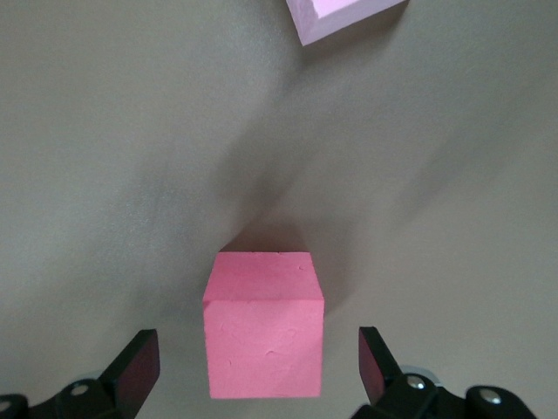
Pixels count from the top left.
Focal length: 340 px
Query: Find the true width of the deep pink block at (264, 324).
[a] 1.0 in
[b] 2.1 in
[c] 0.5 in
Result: b
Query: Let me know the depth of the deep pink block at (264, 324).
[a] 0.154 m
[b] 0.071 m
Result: a
